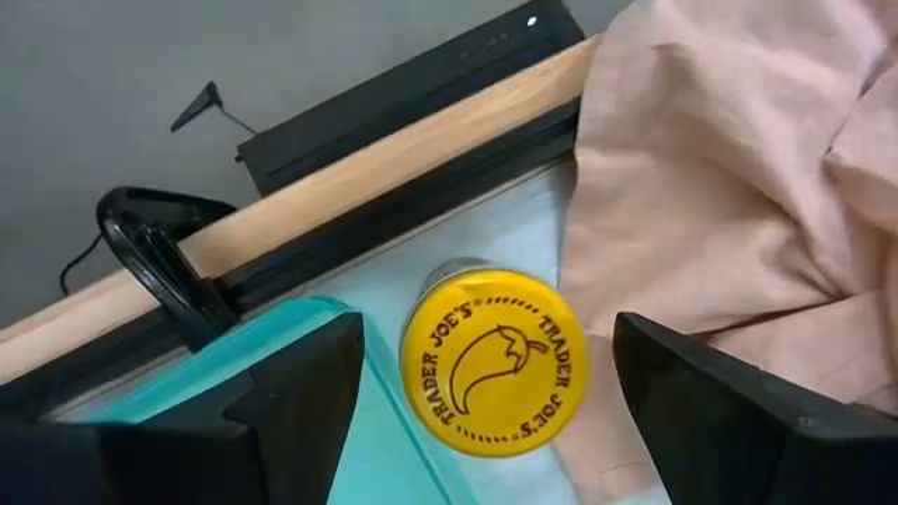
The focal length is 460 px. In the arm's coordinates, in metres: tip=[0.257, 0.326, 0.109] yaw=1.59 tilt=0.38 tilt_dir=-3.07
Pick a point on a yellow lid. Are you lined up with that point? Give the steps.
Yellow lid: at (494, 366)
Where the gripper would land: (494, 335)
Error right in the image ≈ 0.000 m
Error up in the image ≈ -0.007 m
Image right, in the arm's axes = (cos(yaw), sin(yaw)) = (cos(1.59), sin(1.59)) = (-0.019, 1.000)
Image up, in the arm's axes = (-sin(yaw), cos(yaw)) = (-1.000, -0.019)
Move = error right × image right + error up × image up = 0.000 × (-0.019, 1.000) + (-0.007) × (-1.000, -0.019) = (0.007, 0.000) m
Goal = tip + move = (0.257, 0.326) + (0.007, 0.000) = (0.264, 0.326) m
Length of the move = √(0.007² + 0.000²) = 0.007 m
Lined up (within 0.02 m)? 0.007 < 0.02, so yes
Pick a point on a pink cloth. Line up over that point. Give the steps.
Pink cloth: at (730, 183)
Where the gripper would land: (494, 335)
Error right in the image ≈ 0.110 m
Error up in the image ≈ 0.055 m
Image right, in the arm's axes = (cos(yaw), sin(yaw)) = (cos(1.59), sin(1.59)) = (-0.019, 1.000)
Image up, in the arm's axes = (-sin(yaw), cos(yaw)) = (-1.000, -0.019)
Move = error right × image right + error up × image up = 0.110 × (-0.019, 1.000) + 0.055 × (-1.000, -0.019) = (-0.057, 0.109) m
Goal = tip + move = (0.257, 0.326) + (-0.057, 0.109) = (0.200, 0.435) m
Length of the move = √((-0.057)² + 0.109²) = 0.123 m
Lined up before moving (within 0.02 m)? 0.123 ≥ 0.02, so no
